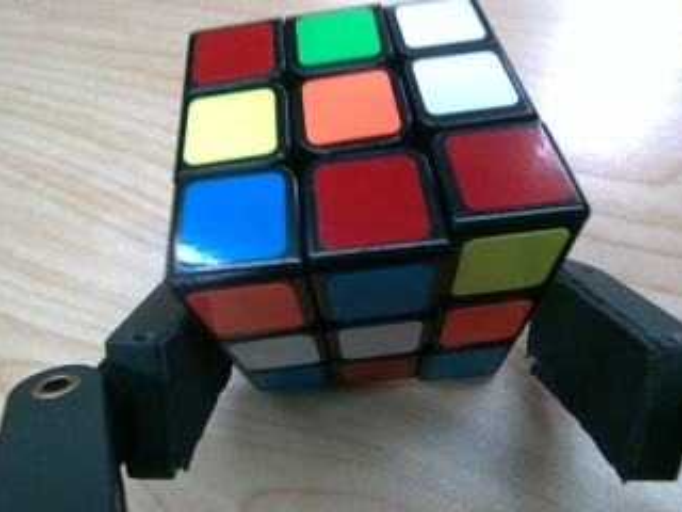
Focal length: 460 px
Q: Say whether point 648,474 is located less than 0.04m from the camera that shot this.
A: no
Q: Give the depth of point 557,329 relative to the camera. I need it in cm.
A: 8.2cm
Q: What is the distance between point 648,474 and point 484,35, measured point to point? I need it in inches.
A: 2.7in
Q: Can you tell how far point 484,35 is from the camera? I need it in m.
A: 0.072m
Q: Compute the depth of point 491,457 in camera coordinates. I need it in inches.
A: 3.8in
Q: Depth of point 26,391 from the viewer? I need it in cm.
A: 6.0cm
